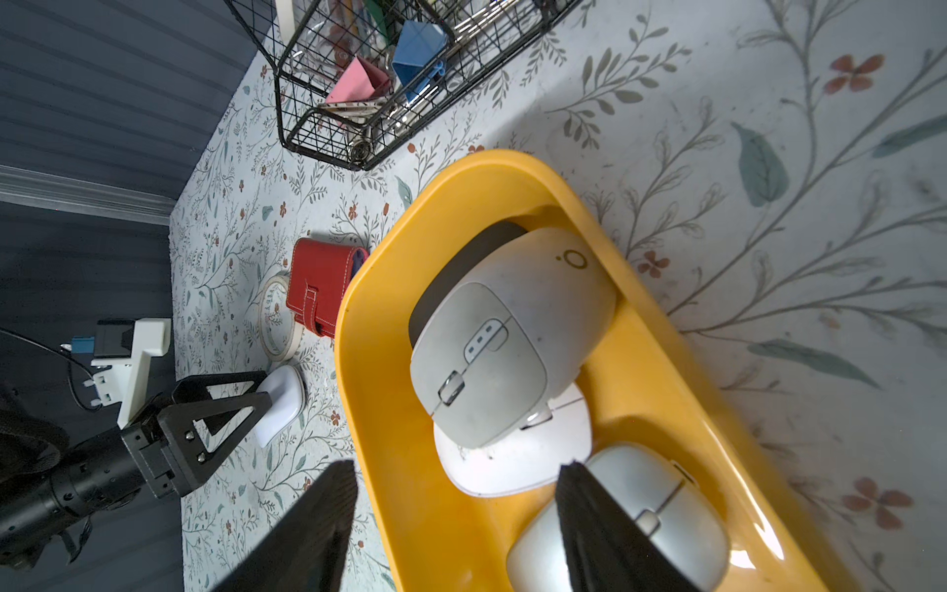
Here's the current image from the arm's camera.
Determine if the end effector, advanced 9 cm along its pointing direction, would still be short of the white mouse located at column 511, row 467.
nope
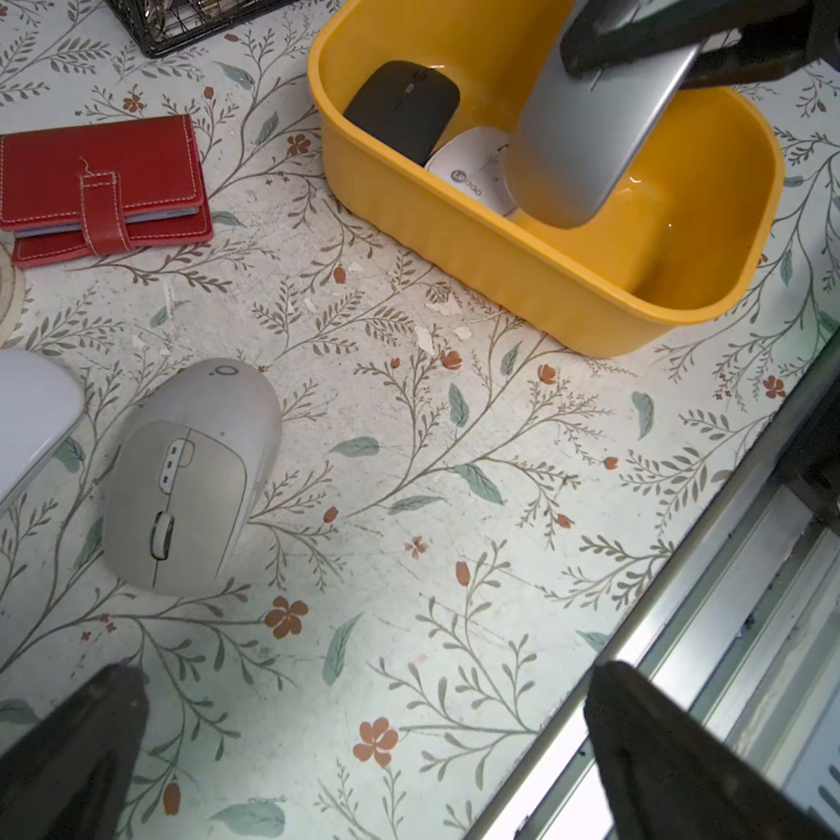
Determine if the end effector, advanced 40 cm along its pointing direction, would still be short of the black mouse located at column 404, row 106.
nope
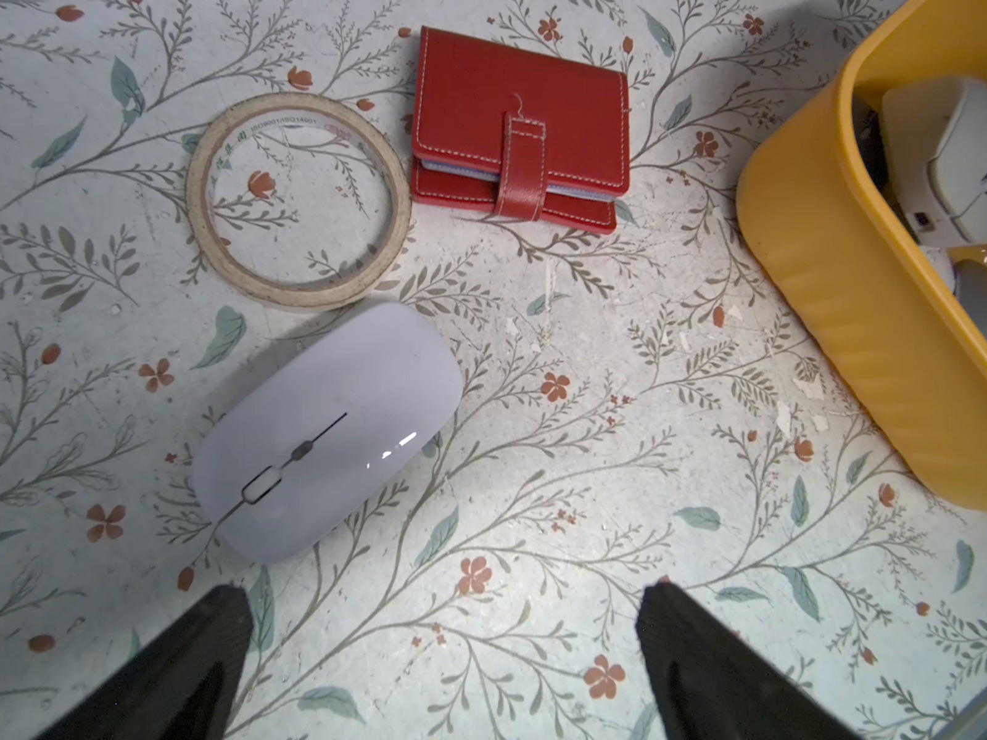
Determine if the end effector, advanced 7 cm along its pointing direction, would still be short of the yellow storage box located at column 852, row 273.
yep
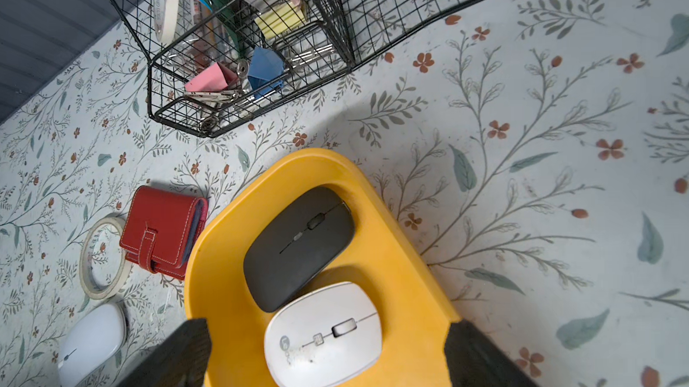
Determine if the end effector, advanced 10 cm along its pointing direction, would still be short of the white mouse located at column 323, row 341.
nope
